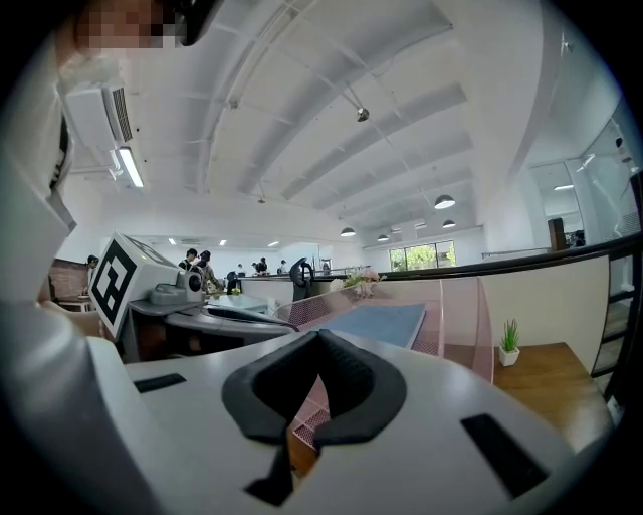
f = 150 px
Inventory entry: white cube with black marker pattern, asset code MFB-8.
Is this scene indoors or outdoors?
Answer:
Indoors
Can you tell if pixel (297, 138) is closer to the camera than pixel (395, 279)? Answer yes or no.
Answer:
No
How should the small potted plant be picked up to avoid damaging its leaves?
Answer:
Grip it by the pot
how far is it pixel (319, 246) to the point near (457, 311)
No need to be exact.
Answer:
Approx. 5.2 meters
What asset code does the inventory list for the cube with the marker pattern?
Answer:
The cube's asset code is MFB-8.
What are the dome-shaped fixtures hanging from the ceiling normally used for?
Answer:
Lighting the room
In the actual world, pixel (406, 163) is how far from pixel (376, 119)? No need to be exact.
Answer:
Approx. 1.5 meters
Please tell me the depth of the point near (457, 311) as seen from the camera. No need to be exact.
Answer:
Approx. 0.4 meters
